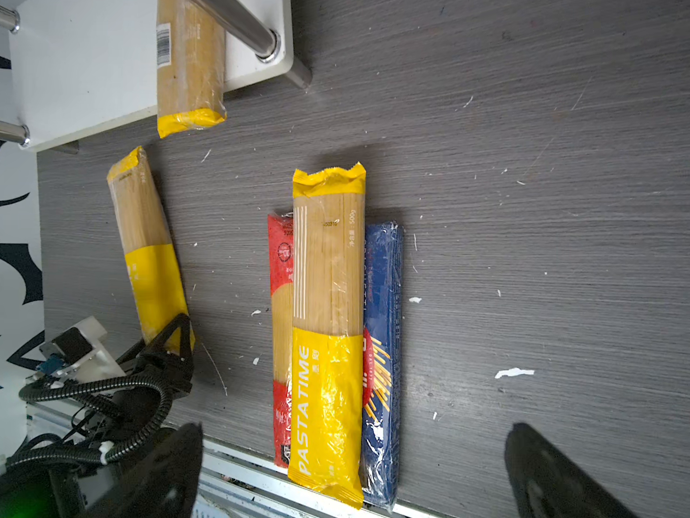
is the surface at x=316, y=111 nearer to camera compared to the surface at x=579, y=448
no
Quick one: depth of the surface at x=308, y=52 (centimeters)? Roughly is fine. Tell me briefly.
38 cm from the camera.
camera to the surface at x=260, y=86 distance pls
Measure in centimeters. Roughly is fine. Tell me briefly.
Somewhere near 41 cm.
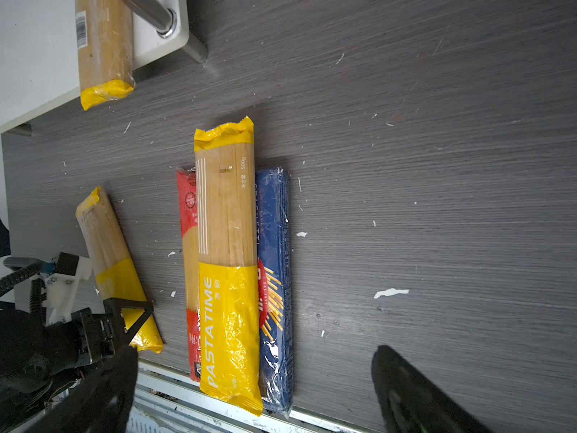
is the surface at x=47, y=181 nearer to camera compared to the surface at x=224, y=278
no
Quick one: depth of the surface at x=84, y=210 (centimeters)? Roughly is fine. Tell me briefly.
40 cm from the camera.
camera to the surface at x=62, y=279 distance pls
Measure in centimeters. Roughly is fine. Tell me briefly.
Somewhere near 30 cm.
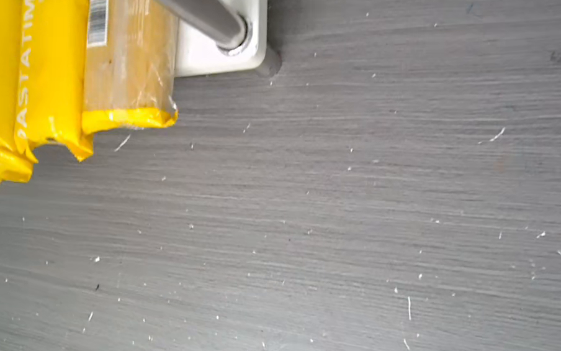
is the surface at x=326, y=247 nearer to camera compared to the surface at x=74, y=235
yes
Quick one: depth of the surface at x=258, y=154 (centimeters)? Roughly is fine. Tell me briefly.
38 cm from the camera.
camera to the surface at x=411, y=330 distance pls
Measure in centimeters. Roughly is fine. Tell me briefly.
Somewhere near 32 cm.
